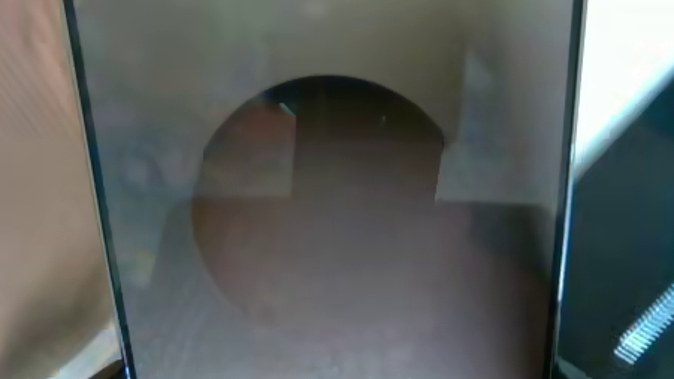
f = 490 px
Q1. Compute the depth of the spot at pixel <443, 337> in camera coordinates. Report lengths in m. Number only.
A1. 0.086

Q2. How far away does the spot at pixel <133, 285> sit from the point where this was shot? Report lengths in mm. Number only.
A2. 85

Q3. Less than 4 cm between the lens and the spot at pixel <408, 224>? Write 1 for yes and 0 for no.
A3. 0

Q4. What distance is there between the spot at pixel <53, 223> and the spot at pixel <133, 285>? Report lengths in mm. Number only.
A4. 428

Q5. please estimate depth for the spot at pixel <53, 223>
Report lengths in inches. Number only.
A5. 17.7

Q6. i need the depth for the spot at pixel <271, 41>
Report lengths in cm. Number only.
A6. 7.7

